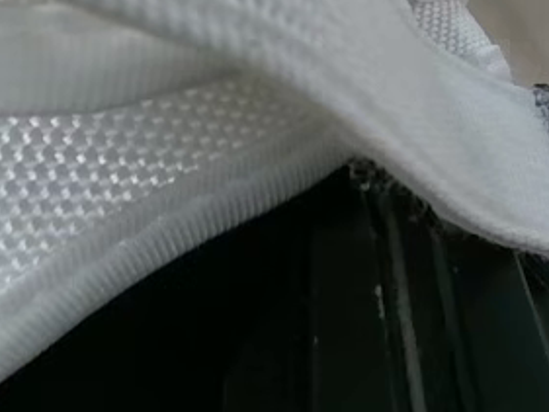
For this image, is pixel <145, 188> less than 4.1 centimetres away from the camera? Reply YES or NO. NO
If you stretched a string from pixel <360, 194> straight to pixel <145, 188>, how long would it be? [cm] 2.1 centimetres
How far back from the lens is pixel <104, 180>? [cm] 7.8 centimetres
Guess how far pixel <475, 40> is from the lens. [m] 0.107 metres
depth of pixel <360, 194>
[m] 0.075 metres
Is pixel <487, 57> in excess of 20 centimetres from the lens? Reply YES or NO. NO
